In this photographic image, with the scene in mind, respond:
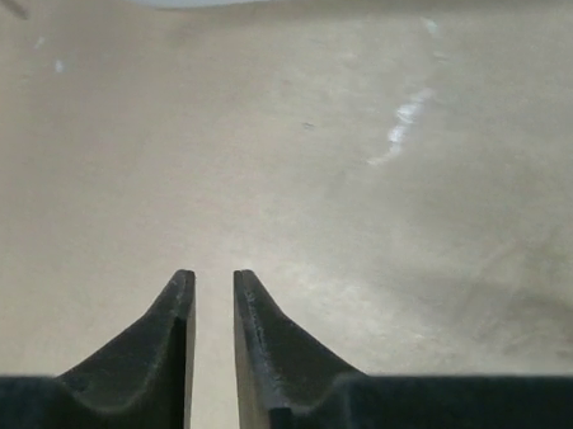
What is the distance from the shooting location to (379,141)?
0.19 meters

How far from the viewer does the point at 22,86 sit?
0.30m

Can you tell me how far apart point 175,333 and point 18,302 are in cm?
27.2

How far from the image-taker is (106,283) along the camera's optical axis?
276 millimetres

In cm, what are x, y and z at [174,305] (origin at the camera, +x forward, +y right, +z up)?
(11.1, -2.3, -1.9)

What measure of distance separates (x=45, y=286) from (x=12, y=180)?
67 mm

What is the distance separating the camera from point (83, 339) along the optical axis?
29.2cm

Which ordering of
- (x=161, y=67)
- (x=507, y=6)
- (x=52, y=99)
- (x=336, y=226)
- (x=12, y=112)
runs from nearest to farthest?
(x=507, y=6) → (x=336, y=226) → (x=161, y=67) → (x=52, y=99) → (x=12, y=112)

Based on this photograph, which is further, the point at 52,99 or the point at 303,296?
the point at 52,99

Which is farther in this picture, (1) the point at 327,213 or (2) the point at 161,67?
(2) the point at 161,67

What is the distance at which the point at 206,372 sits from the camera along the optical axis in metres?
0.24

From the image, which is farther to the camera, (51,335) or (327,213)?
(51,335)

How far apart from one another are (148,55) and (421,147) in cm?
13.1

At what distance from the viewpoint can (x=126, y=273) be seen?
0.27 metres

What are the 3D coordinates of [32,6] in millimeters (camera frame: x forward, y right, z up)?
(285, -138, 113)

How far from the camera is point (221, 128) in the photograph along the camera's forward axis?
22.7 cm

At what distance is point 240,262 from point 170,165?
5.5cm

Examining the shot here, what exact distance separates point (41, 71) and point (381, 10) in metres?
0.19

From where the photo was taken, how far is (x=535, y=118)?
167mm

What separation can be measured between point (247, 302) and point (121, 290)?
0.17 meters

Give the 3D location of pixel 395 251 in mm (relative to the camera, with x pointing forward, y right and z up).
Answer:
(193, 36, -13)

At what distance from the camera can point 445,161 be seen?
0.597 feet

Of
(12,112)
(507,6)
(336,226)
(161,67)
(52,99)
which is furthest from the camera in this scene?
(12,112)
